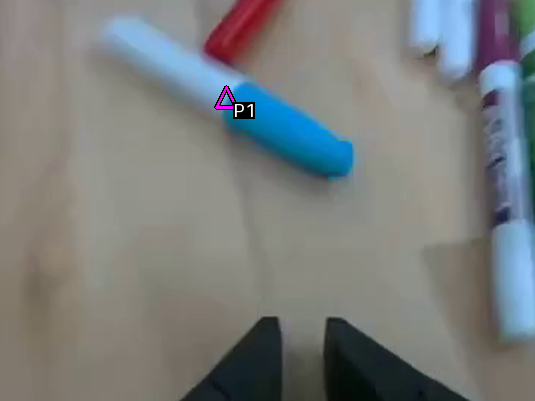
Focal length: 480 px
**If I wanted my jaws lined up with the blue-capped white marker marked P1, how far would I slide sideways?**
left by 2.0 cm

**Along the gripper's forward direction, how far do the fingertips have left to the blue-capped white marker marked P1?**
approximately 4.4 cm

